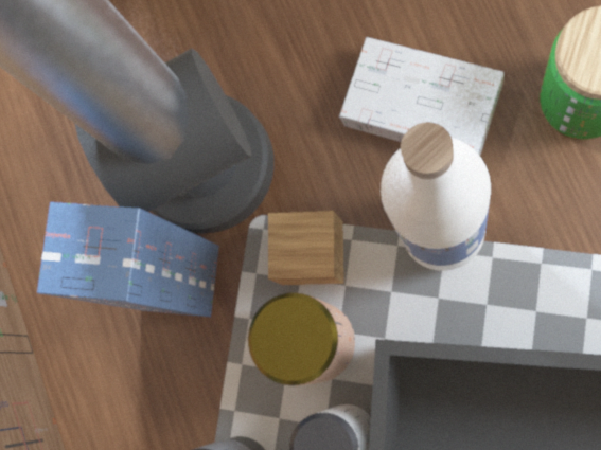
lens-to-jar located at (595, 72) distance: 64cm.
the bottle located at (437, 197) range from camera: 54cm.
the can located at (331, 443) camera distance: 63cm.
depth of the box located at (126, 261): 61cm.
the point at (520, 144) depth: 77cm.
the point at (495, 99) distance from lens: 75cm.
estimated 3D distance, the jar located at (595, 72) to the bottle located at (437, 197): 20cm.
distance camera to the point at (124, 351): 81cm.
